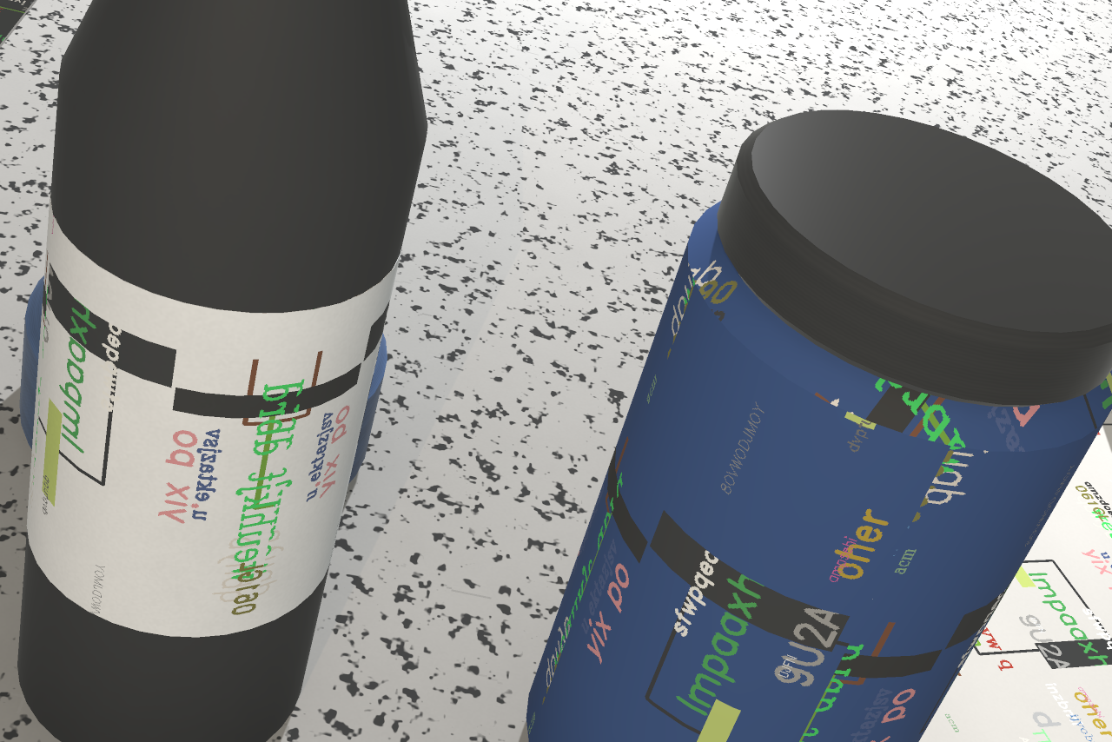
(1) Can you tell how far the jar @ 835,442 is from the camera in centimeters? Return JSON.
Solution: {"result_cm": 25}
(2) Distance of point 764,111 from camera < 100 cm? Return JSON.
Solution: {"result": true}
(3) What's the z-distance of point 306,670 from the camera in centimeters? Return JSON.
Solution: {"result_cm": 34}
(4) the depth at point 718,389 in centimeters? Return JSON.
Solution: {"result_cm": 26}
(5) What is the depth value of point 312,205 in centimeters? Return JSON.
Solution: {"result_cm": 24}
